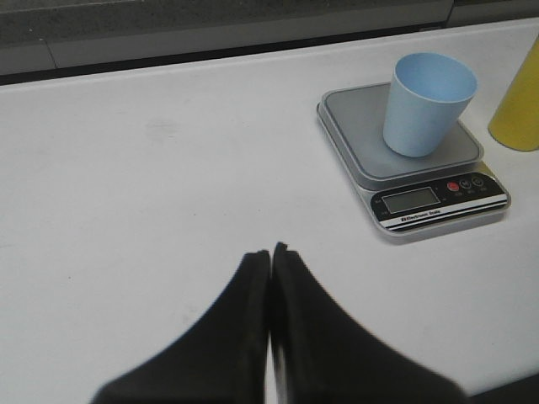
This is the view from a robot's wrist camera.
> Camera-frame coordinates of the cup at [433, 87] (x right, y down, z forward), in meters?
0.165, -0.096, 0.419
